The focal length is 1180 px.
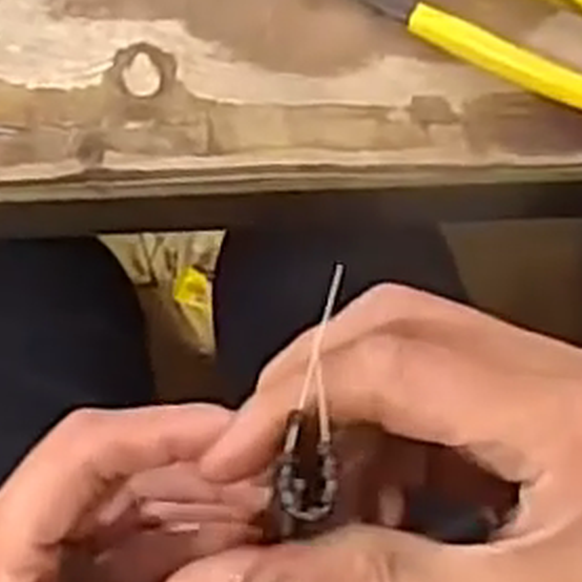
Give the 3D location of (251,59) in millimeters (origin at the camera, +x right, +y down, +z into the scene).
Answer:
(-15, -86, 431)

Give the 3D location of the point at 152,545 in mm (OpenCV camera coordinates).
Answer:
(-39, 69, 334)

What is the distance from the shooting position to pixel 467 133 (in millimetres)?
421

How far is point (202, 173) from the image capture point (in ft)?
1.37

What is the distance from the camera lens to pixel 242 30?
435 mm

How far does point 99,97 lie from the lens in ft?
1.38

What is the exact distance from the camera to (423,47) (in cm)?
43.4

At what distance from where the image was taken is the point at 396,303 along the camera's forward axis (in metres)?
0.28

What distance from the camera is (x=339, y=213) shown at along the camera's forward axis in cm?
51.1

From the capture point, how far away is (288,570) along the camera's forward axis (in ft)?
0.78

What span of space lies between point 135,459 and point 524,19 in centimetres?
24.1

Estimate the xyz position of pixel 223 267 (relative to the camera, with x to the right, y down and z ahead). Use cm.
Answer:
(-3.0, -1.1, 53.2)

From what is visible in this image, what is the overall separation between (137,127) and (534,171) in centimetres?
14.2

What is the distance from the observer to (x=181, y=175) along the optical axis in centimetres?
41.7
